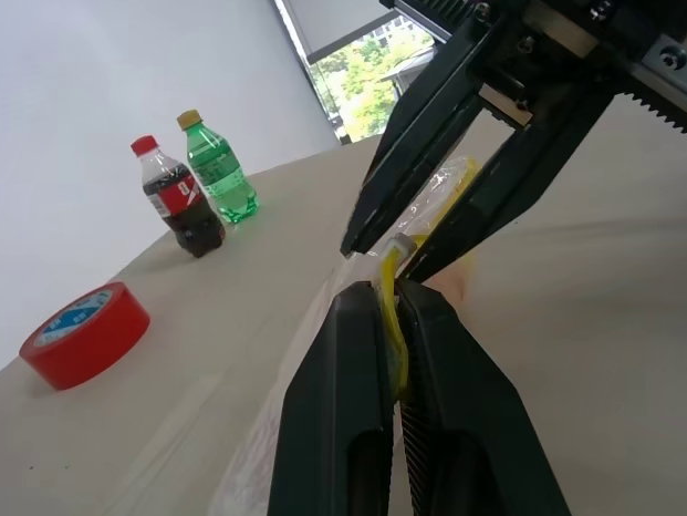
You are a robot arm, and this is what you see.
Taking 30 cm as the threshold, is the spot at pixel (503, 82) beyond it from the camera?
A: Yes
B: No
B: No
What is the true 3D distance from the spot at pixel (356, 329) to the spot at pixel (503, 82)?
A: 23.3 cm
B: 9.1 cm
C: 14.6 cm
B: 9.1 cm
How much distance separates the camera from the spot at pixel (667, 69)?
A: 10.8 cm
B: 15.7 cm
A: 10.8 cm
Order the spot at pixel (609, 76) and the spot at pixel (356, 329) by distance to the camera: which is closest?
A: the spot at pixel (609, 76)
B: the spot at pixel (356, 329)
B: the spot at pixel (356, 329)
Need the closer of the spot at pixel (534, 32) and the spot at pixel (224, 157) to the camera.
A: the spot at pixel (224, 157)
B: the spot at pixel (534, 32)
B: the spot at pixel (534, 32)
